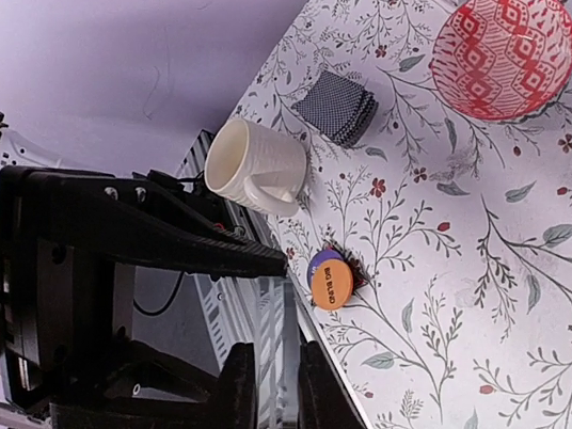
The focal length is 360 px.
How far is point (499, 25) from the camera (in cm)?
24.5
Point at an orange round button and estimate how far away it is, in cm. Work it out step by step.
Location: (332, 280)
Edge pixels: (332, 259), (332, 310)
Size in the image = 310 − 259 = 51 px
True size ≈ 4.7 cm
Distance from the camera = focal length × true size ÷ size in the image = 360 × 4.7 ÷ 51 = 33.2 cm
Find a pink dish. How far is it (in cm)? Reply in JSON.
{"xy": [506, 47], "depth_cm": 24.8}
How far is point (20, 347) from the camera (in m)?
0.100
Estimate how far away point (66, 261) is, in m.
0.113
